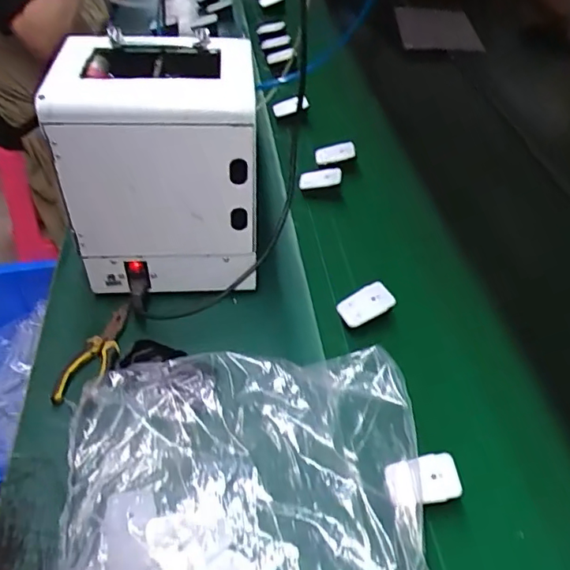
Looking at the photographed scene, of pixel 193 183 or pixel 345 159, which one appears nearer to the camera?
pixel 193 183

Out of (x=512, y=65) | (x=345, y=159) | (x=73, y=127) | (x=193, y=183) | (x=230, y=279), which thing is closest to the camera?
(x=73, y=127)

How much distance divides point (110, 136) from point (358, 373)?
0.35 meters

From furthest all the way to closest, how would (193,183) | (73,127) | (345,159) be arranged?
1. (345,159)
2. (193,183)
3. (73,127)

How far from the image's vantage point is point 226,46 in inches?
25.55

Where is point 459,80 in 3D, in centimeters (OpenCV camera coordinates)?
(47.1, -55.4, 144.7)

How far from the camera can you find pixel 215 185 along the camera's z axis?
1.931 feet

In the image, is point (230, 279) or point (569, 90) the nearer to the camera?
point (230, 279)

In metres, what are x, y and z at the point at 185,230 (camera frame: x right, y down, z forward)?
(-0.119, -0.065, 0.635)

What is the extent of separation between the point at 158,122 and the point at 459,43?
3.888 ft

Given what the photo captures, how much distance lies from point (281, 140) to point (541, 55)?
0.78 meters

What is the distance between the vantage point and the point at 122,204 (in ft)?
1.99

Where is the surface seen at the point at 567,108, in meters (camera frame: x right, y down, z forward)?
(0.760, -0.475, 1.439)

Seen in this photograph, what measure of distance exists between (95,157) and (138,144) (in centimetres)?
5.1

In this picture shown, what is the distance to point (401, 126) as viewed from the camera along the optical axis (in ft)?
5.23

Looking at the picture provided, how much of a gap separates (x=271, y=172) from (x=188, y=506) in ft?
2.17

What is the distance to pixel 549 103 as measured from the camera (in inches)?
56.95

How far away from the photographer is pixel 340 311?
686 mm

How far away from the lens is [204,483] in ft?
1.66

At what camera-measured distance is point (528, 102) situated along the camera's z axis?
4.775ft

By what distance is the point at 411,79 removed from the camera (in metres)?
1.47

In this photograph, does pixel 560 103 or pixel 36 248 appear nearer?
pixel 36 248

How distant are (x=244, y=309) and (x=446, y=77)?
1.07m
